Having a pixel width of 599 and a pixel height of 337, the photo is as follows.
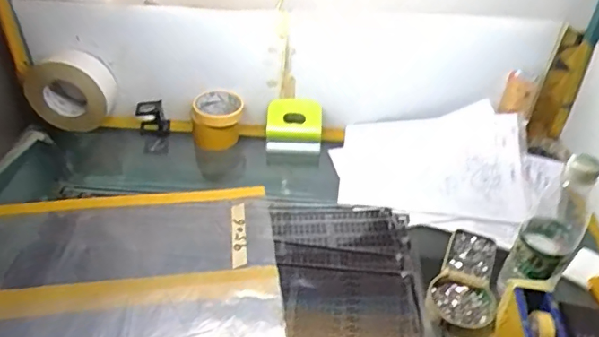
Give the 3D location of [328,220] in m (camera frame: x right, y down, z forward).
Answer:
(0.045, 0.080, 0.780)

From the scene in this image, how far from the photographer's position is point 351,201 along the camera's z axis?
81.9cm

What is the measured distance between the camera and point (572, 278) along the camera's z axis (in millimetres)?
702

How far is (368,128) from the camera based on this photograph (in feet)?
3.125

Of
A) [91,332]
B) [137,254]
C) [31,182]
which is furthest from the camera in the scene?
[31,182]

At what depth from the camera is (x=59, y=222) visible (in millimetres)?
784

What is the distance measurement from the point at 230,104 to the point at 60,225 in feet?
1.239

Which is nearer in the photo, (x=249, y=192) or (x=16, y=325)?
(x=16, y=325)

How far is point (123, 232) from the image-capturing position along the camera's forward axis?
0.787 meters

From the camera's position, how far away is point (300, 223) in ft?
2.548

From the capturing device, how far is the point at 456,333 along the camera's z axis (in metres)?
0.615

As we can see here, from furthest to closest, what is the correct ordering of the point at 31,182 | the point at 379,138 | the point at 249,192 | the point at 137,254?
the point at 31,182
the point at 379,138
the point at 249,192
the point at 137,254

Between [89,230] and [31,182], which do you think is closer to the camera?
[89,230]

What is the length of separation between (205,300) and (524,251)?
1.335 feet

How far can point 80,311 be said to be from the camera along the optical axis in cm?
65.3

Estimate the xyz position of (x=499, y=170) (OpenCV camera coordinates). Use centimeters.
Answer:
(34.3, 0.4, 85.8)

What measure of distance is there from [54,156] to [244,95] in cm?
43.9

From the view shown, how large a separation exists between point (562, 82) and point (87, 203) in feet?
2.819

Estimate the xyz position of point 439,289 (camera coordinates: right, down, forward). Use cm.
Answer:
(18.7, 16.1, 66.8)

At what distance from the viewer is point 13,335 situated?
0.624m

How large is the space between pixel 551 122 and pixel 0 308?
95.8 centimetres

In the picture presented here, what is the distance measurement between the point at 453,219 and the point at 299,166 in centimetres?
33.6

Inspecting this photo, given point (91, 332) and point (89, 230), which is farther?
point (89, 230)
